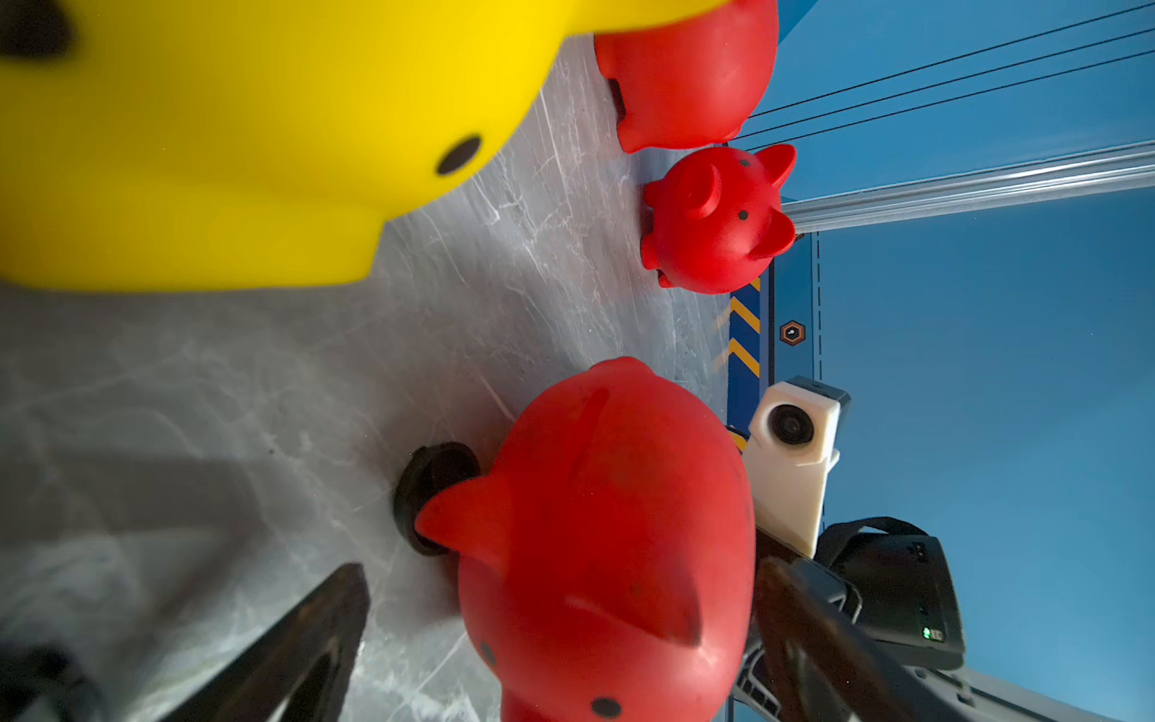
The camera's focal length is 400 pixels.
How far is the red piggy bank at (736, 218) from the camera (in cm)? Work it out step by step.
Physical size ≈ 9.5 cm
Edge pixels: (653, 218), (789, 219)
Size in the image = sqrt((789 - 653)^2 + (219 - 218)^2) = 136 px
Distance = focal length * physical size / size in the image = 400 * 9.5 / 136 = 27.9 cm
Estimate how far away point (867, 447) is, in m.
0.691
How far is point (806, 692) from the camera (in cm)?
8.2
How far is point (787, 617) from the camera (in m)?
0.085
